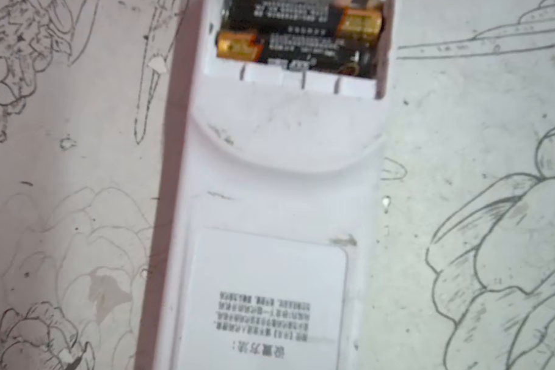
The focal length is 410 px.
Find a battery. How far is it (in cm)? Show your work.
Location: (270, 16)
Edges: (227, 11), (382, 26)
Apparent span = sqrt((382 - 227)^2 + (26 - 11)^2) = 156 px
True span: about 4.4 cm
Depth = focal length * true span / apparent span = 410 * 4.4 / 156 = 11.6 cm
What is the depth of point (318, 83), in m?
0.115
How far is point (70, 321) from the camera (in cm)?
12.5
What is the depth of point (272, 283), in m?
0.112
